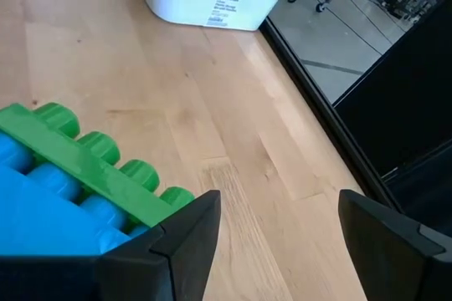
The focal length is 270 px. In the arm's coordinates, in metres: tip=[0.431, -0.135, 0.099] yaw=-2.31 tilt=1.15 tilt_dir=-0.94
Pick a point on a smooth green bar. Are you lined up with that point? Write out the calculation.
Smooth green bar: pixel (13, 119)
Where the gripper would land if lowered straight down: (202, 279)
Error right in the image ~ -0.129 m
Error up in the image ~ 0.053 m
Image right, in the arm's axes = (cos(yaw), sin(yaw)) = (cos(-2.31), sin(-2.31)) = (-0.674, -0.739)
Image up, in the arm's axes = (-sin(yaw), cos(yaw)) = (0.739, -0.674)
Move = error right * image right + error up * image up = -0.129 * (-0.674, -0.739) + 0.053 * (0.739, -0.674) = (0.126, 0.060) m
New position = tip + move = (0.431, -0.135) + (0.126, 0.060) = (0.557, -0.075) m
Length of the move = sqrt(0.126**2 + 0.060**2) = 0.140 m
Lined up (within 0.02 m)? 0.140 >= 0.02, so no
